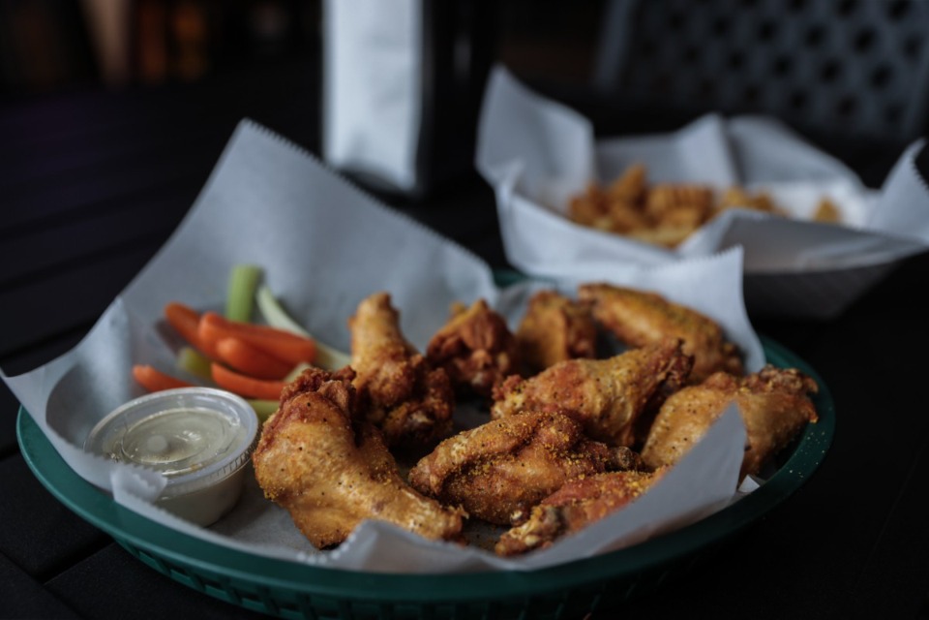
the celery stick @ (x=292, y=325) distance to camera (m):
0.583
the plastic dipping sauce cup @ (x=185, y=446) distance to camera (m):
0.484
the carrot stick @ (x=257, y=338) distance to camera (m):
0.559
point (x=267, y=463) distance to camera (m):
0.455
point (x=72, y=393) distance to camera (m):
0.504
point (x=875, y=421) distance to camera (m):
0.556
